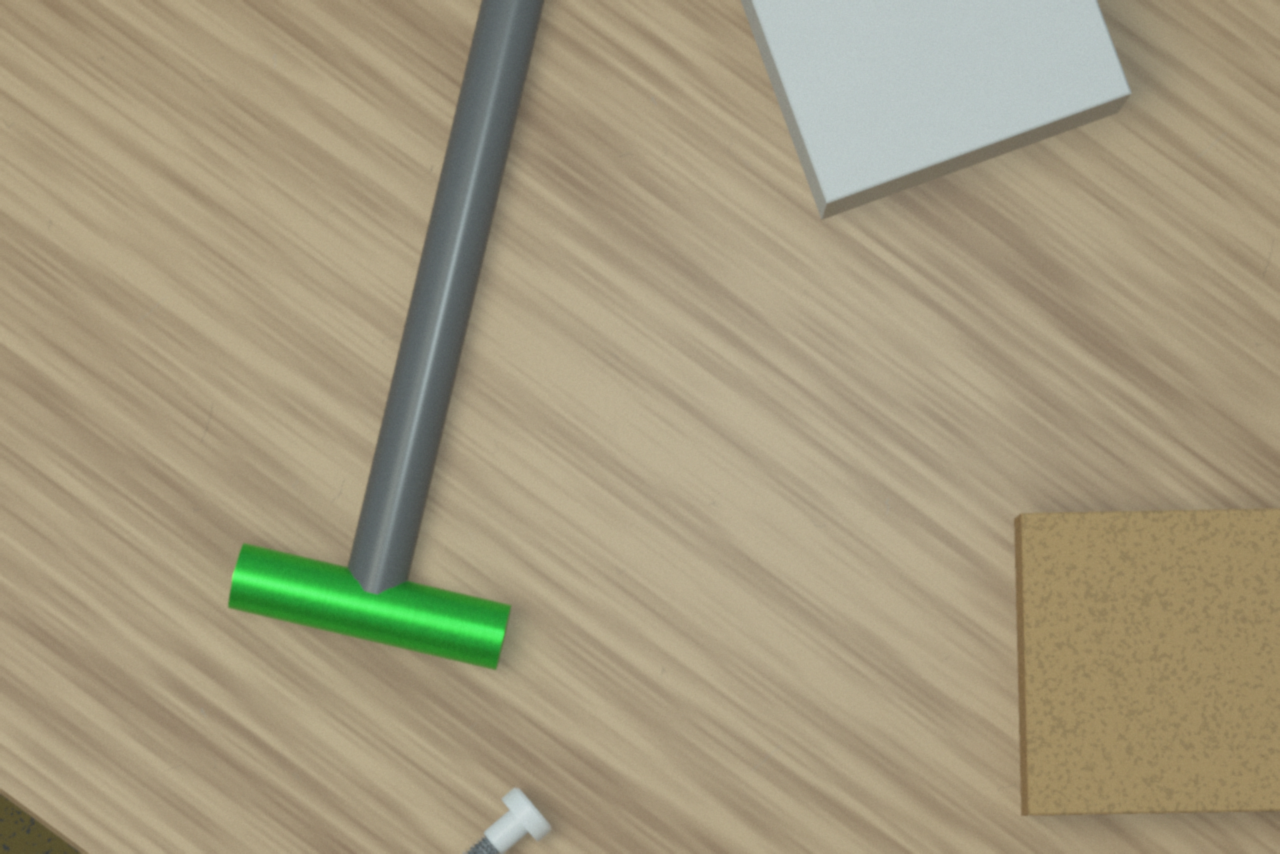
Relative to the camera, the hammer near (419,395) sits at a depth of 204 cm.
The distance between the camera and the spot at (606,529) comes out to 206 cm.
Going straight from the spot at (606,529) to the hammer near (419,395) covers 9 cm.
The z-distance from the camera to the spot at (1109,457) is 206 cm.
The distance between the camera and the spot at (938,146) comes out to 201 cm.
Relative to the camera, the spot at (553,819) sits at a depth of 205 cm.
The distance between the lens and the spot at (1096,99) is 202 cm.
